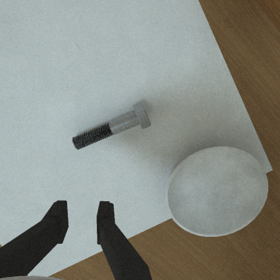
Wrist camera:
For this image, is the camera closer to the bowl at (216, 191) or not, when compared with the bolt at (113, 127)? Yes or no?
no
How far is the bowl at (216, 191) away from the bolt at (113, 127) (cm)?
15.1 cm
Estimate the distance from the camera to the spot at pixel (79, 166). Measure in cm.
28.3 cm
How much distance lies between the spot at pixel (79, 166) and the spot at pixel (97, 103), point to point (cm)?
8.0 cm
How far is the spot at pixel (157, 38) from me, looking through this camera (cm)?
24.5 cm
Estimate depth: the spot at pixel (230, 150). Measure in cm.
26.5 cm
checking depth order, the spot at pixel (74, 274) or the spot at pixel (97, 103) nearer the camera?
the spot at pixel (97, 103)
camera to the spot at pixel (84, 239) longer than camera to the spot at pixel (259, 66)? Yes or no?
yes
